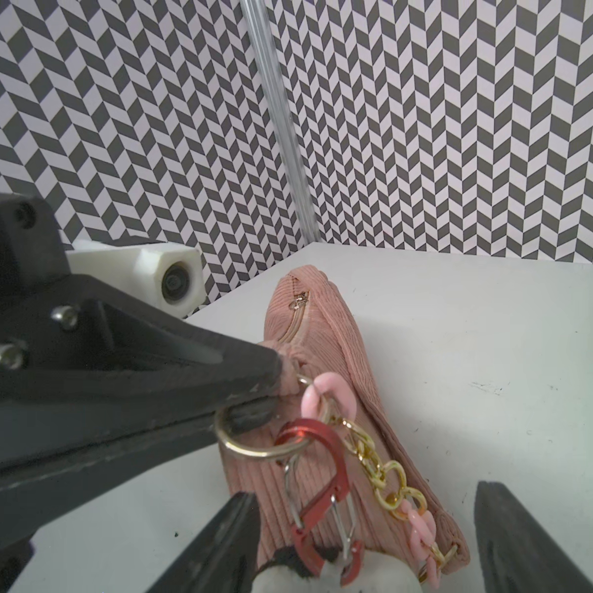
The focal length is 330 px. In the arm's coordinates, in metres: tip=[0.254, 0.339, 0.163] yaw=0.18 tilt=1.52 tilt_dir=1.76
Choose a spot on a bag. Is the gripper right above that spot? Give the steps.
Bag: pixel (312, 332)
Where the gripper would land: (357, 545)
Gap right in the picture ≈ -0.031 m
Gap up in the picture ≈ 0.148 m
Picture right, in the arm's axes = (cos(yaw), sin(yaw)) = (cos(0.18), sin(0.18)) = (0.984, 0.179)
Picture up, in the arm's axes = (-sin(yaw), cos(yaw)) = (-0.179, 0.984)
Move = gap right · picture right + gap up · picture up = -0.031 · (0.984, 0.179) + 0.148 · (-0.179, 0.984) = (-0.057, 0.140) m
New position = tip + move = (0.254, 0.339) + (-0.057, 0.140) = (0.197, 0.479) m
Distance to move = √((-0.057)² + 0.140²) = 0.151 m
Lined up (within 0.02 m)? 0.151 ≥ 0.02, so no
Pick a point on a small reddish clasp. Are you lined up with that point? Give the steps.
Small reddish clasp: pixel (302, 429)
Where the gripper would land: (357, 545)
Gap right in the picture ≈ -0.010 m
Gap up in the picture ≈ 0.013 m
Picture right, in the arm's axes = (cos(yaw), sin(yaw)) = (cos(0.18), sin(0.18)) = (0.984, 0.179)
Picture up, in the arm's axes = (-sin(yaw), cos(yaw)) = (-0.179, 0.984)
Move = gap right · picture right + gap up · picture up = -0.010 · (0.984, 0.179) + 0.013 · (-0.179, 0.984) = (-0.012, 0.011) m
New position = tip + move = (0.254, 0.339) + (-0.012, 0.011) = (0.242, 0.350) m
Distance to move = √((-0.012)² + 0.011²) = 0.016 m
Lined up (within 0.02 m)? 0.016 < 0.02, so yes
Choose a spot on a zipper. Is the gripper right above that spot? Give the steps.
Zipper: pixel (298, 305)
Where the gripper would land: (357, 545)
Gap right in the picture ≈ -0.042 m
Gap up in the picture ≈ 0.175 m
Picture right, in the arm's axes = (cos(yaw), sin(yaw)) = (cos(0.18), sin(0.18)) = (0.984, 0.179)
Picture up, in the arm's axes = (-sin(yaw), cos(yaw)) = (-0.179, 0.984)
Move = gap right · picture right + gap up · picture up = -0.042 · (0.984, 0.179) + 0.175 · (-0.179, 0.984) = (-0.073, 0.165) m
New position = tip + move = (0.254, 0.339) + (-0.073, 0.165) = (0.181, 0.504) m
Distance to move = √((-0.073)² + 0.165²) = 0.180 m
Lined up (within 0.02 m)? 0.180 ≥ 0.02, so no
